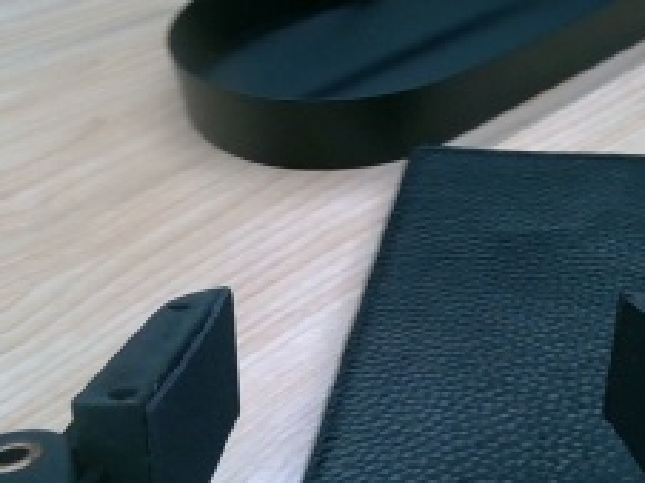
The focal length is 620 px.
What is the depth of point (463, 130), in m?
0.259
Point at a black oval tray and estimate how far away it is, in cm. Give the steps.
Location: (349, 55)
Edge pixels: (175, 61), (597, 61)
Apparent span = 597 - 175 = 422 px
Real span ≈ 19.7 cm
Distance = focal length · real span / apparent span = 620 · 19.7 / 422 = 28.9 cm
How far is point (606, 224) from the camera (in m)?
0.195
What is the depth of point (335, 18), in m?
0.347
